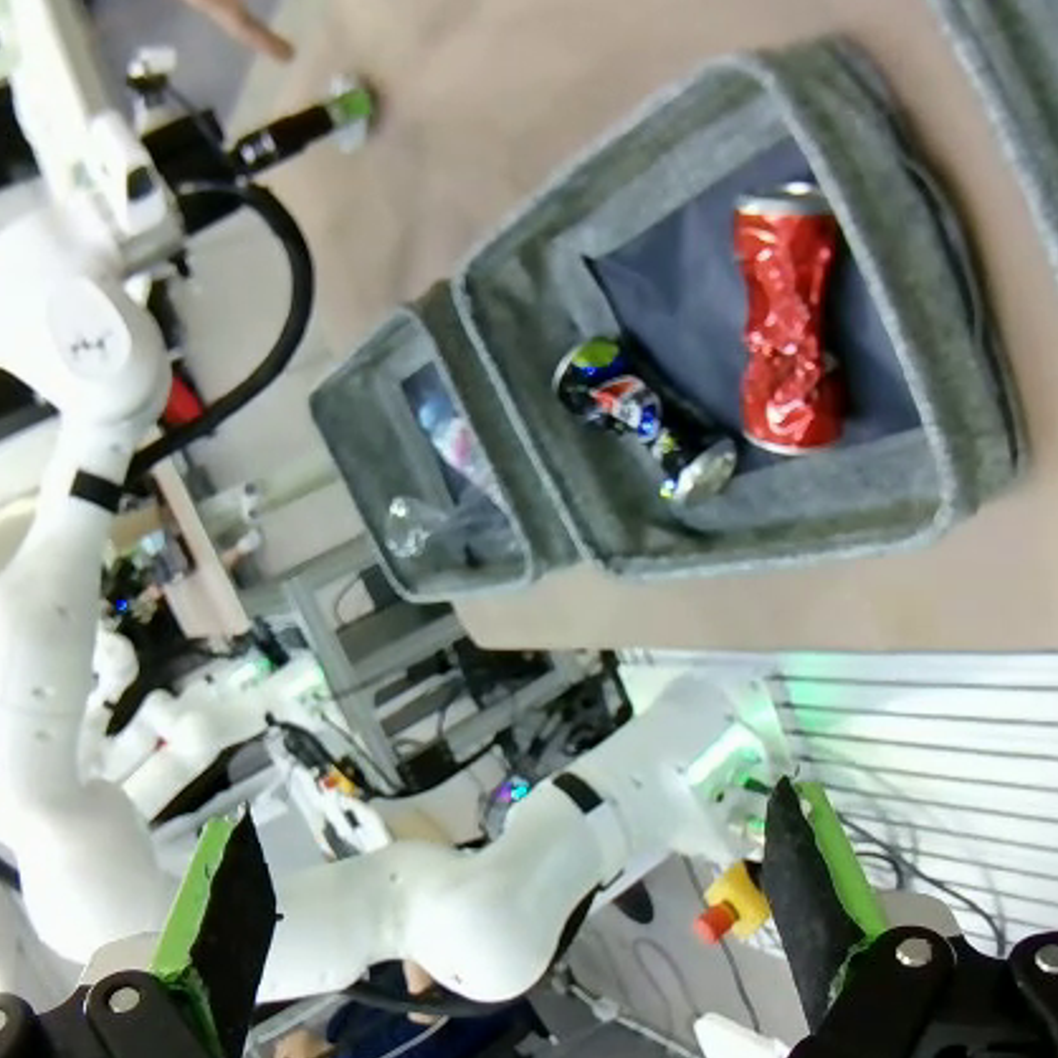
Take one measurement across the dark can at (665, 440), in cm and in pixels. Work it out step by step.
True span ≈ 12.0 cm
Endpoints: (570, 352), (719, 489)
Span in the image = √((719 − 570)² + (489 − 352)²) = 202 px
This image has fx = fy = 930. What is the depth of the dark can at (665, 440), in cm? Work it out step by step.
Depth = focal length × true span ÷ span in the image = 930 × 12.0 ÷ 202 = 55.2 cm
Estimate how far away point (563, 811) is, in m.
0.834
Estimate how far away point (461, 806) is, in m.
2.514
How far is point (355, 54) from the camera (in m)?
0.670
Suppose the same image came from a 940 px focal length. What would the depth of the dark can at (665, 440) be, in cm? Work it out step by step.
Depth = focal length × true span ÷ span in the image = 940 × 12.0 ÷ 202 = 55.8 cm
